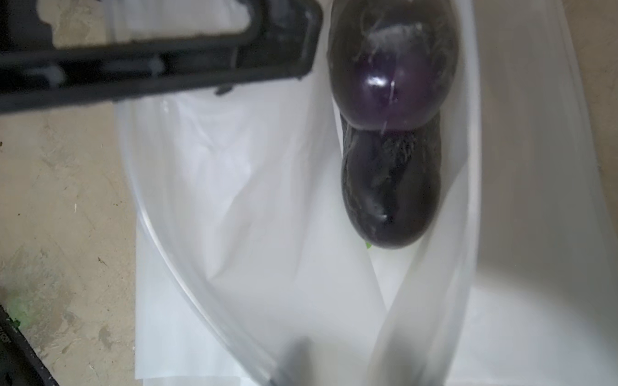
What is the depth value of the point at (595, 2)? Answer in cm. -> 15.5 cm
Not the pixel distance, the real one: how far is the dark purple eggplant at (392, 68) from the point at (575, 382)? Answer in cm. -> 17.9 cm
is the dark purple eggplant at (392, 68) further away than 10 cm from cam
(yes/no) -> No
Does the point at (575, 24) lie beyond 9.3 cm of the camera? (yes/no) -> Yes
